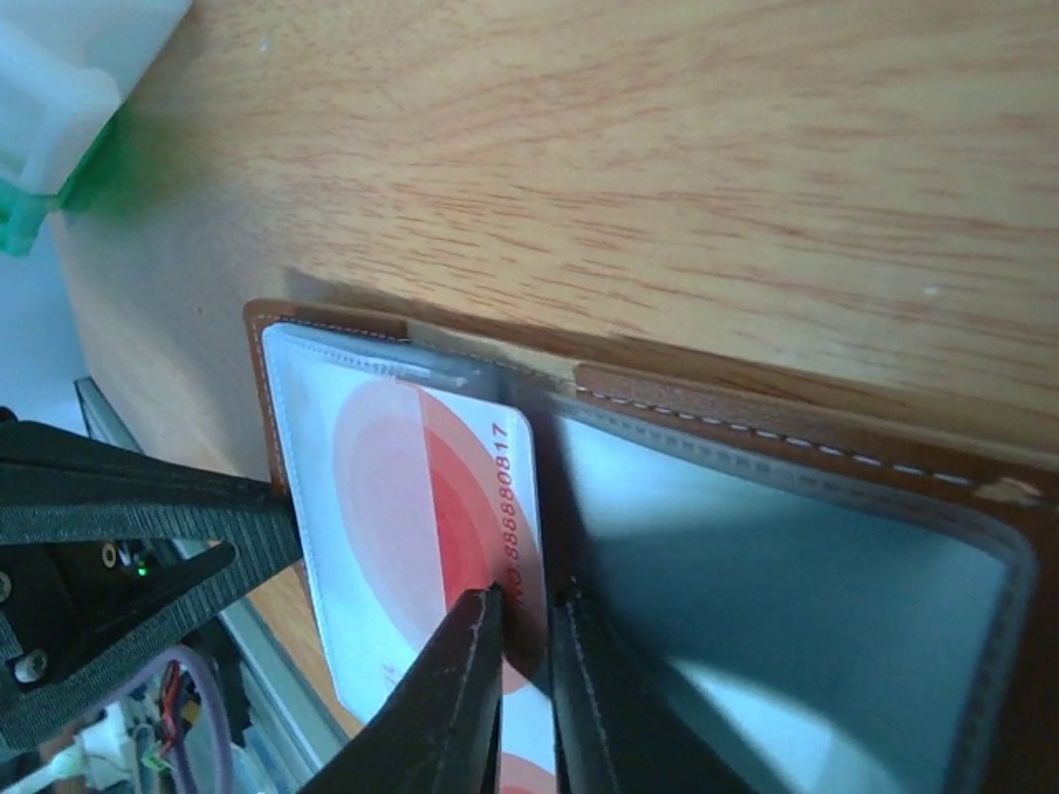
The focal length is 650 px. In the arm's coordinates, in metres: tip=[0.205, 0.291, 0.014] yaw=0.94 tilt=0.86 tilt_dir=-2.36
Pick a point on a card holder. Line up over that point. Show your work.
Card holder: pixel (829, 583)
Going straight down, the gripper lands at: (529, 622)
Offset right in the picture ≈ 0.038 m
Offset up in the picture ≈ 0.024 m
Picture right, in the arm's axes = (cos(yaw), sin(yaw)) = (cos(0.94), sin(0.94)) = (0.590, 0.808)
Picture up, in the arm's axes = (-sin(yaw), cos(yaw)) = (-0.808, 0.590)
Move = offset right × picture right + offset up × picture up = 0.038 × (0.590, 0.808) + 0.024 × (-0.808, 0.590) = (0.003, 0.045) m
Goal = tip + move = (0.205, 0.291) + (0.003, 0.045) = (0.208, 0.336) m
Distance to move = √(0.003² + 0.045²) = 0.045 m
Already lined up (within 0.02 m)? 0.045 ≥ 0.02, so no
